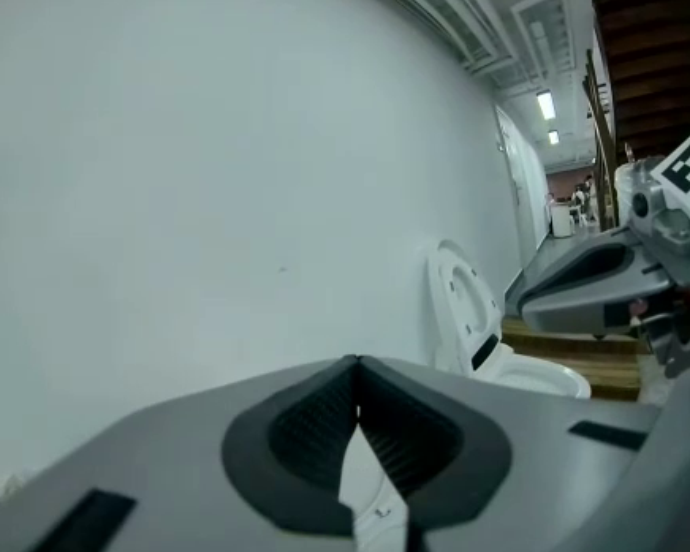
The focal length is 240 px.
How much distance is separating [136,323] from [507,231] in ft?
8.26

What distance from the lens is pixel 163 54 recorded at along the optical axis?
1.170ft

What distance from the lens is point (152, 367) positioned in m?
0.43

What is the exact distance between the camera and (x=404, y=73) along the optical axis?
0.96 metres

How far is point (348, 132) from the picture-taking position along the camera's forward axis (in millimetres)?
739

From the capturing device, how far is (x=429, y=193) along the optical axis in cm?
105.6

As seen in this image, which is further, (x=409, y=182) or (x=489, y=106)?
(x=489, y=106)

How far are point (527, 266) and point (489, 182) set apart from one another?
1509mm

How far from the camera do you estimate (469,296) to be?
3.415ft

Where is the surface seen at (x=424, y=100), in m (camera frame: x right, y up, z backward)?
(0.451, 0.972, -1.073)

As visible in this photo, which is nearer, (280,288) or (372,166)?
(280,288)

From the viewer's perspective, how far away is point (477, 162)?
1520 millimetres

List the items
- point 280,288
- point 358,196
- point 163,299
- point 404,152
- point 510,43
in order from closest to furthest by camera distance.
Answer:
1. point 163,299
2. point 280,288
3. point 358,196
4. point 404,152
5. point 510,43

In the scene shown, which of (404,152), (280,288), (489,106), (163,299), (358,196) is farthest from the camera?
(489,106)

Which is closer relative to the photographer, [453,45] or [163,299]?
[163,299]

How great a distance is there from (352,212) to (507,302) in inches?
72.57

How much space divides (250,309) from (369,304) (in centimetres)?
39.8

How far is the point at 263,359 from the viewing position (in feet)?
1.93

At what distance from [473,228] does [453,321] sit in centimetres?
83.8

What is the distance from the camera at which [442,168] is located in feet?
3.77

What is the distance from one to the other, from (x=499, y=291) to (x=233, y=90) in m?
2.08

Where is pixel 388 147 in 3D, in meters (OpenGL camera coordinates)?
(0.178, 0.519, -0.871)

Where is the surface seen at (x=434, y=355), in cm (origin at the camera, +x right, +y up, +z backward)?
(41.7, -38.2, -108.4)
